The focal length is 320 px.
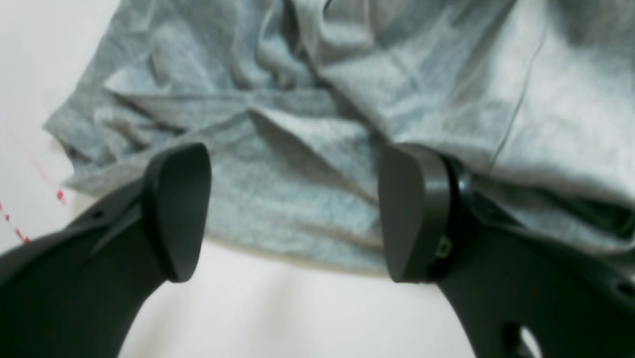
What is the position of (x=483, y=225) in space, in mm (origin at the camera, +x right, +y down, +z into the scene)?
(38, 11, 75)

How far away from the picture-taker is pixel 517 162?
140 mm

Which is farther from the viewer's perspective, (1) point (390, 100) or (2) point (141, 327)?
(2) point (141, 327)

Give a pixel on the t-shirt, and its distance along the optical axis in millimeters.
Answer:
(302, 163), 215 millimeters

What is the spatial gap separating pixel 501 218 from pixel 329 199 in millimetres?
140

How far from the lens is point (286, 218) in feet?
0.73

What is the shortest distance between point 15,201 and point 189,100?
0.25 metres

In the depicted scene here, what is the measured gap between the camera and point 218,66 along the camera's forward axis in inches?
8.99

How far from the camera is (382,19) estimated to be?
18.3 centimetres

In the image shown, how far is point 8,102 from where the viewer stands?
309mm

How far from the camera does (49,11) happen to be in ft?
0.92

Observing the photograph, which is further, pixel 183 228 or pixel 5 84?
pixel 5 84

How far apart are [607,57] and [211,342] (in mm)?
307

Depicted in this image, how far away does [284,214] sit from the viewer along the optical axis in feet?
0.73

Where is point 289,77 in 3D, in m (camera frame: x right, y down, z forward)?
(-0.019, -0.066, 0.210)

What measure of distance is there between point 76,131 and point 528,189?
0.35 metres

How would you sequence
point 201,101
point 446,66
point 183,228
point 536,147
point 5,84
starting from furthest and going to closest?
point 5,84
point 201,101
point 446,66
point 536,147
point 183,228

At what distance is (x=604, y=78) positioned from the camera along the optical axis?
0.498 ft
